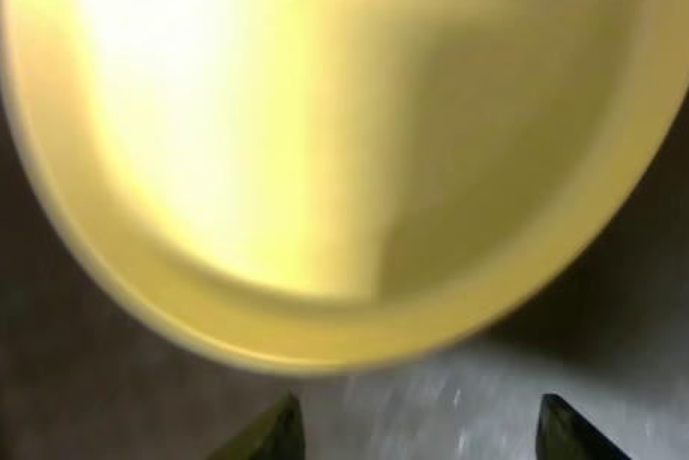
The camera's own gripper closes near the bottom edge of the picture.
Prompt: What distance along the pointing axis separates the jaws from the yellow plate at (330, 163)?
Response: Roughly 6.1cm

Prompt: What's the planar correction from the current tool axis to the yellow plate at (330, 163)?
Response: 2.3cm to the left and 4.0cm up

